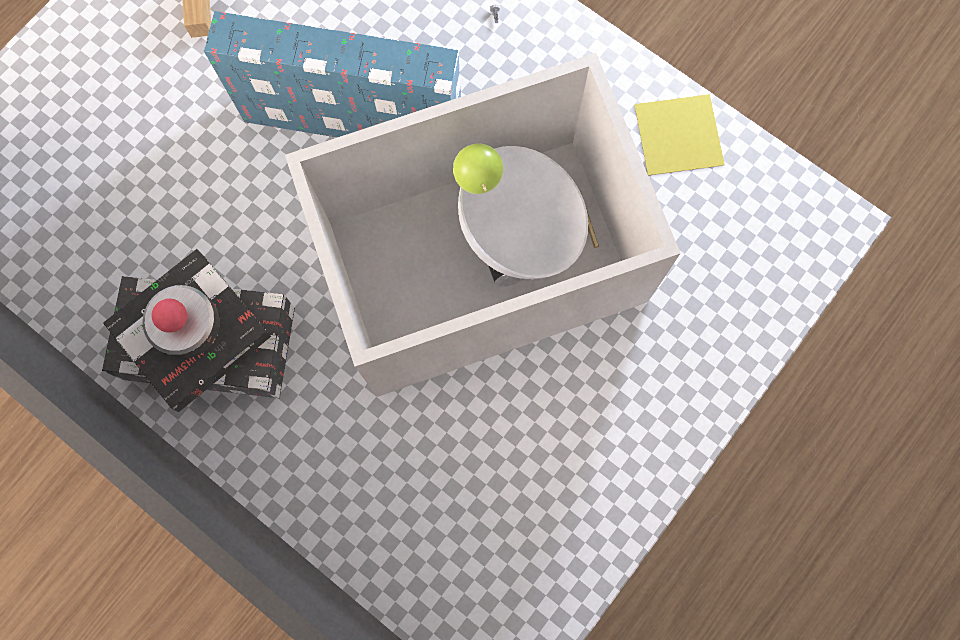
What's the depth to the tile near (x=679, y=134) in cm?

Roughly 132 centimeters.

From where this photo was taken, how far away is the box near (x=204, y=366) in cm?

Roughly 115 centimeters.

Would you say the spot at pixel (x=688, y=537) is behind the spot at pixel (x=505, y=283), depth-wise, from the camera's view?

Yes.

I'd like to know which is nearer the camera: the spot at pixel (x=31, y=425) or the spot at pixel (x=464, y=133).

The spot at pixel (x=464, y=133).

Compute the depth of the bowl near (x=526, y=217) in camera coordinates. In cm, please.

Roughly 125 centimeters.

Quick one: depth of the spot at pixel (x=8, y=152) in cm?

Roughly 133 centimeters.

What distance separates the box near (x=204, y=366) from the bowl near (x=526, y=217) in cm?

Roughly 45 centimeters.

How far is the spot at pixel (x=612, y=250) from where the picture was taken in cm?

Roughly 128 centimeters.

